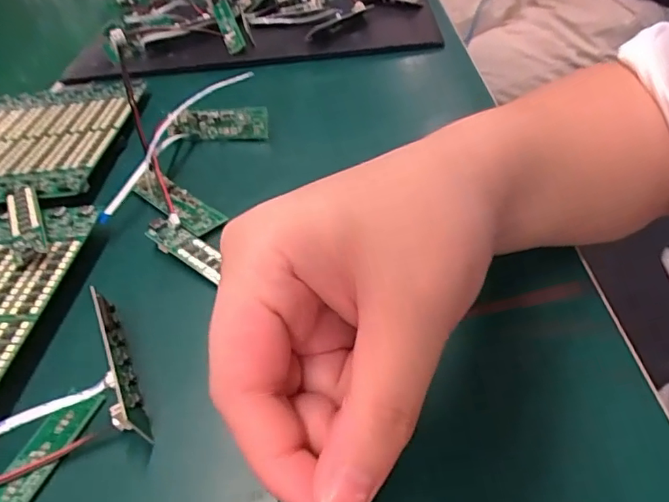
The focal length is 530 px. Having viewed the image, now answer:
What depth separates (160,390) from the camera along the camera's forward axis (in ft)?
0.788

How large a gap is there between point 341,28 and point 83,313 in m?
0.380

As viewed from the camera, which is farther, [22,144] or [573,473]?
[22,144]

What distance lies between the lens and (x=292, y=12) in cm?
56.1

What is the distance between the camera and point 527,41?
2.792ft

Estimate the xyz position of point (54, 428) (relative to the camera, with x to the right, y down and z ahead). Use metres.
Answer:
(-0.117, 0.074, 0.223)

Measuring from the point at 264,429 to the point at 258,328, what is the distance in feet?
0.082

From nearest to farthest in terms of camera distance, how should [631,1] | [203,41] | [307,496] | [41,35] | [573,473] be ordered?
[307,496] < [573,473] < [203,41] < [631,1] < [41,35]

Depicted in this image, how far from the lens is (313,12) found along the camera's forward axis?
53.8 cm

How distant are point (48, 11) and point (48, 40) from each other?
0.213ft

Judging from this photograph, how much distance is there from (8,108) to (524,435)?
47.1cm

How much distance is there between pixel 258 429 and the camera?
0.431 feet

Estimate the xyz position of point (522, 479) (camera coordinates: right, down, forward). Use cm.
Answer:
(7.0, 8.4, 19.7)

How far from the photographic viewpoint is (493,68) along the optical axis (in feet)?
2.841

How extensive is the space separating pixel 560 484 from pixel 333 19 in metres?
0.464

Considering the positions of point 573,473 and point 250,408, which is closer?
point 250,408

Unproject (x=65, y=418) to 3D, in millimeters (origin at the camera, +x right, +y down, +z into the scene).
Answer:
(-114, 71, 225)

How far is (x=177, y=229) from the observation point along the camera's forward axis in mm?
309

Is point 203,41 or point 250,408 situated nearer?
point 250,408

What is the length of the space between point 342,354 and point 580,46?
2.784 ft

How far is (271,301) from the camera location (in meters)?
0.132

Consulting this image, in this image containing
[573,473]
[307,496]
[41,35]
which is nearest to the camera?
[307,496]

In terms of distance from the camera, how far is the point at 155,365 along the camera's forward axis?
25.1cm
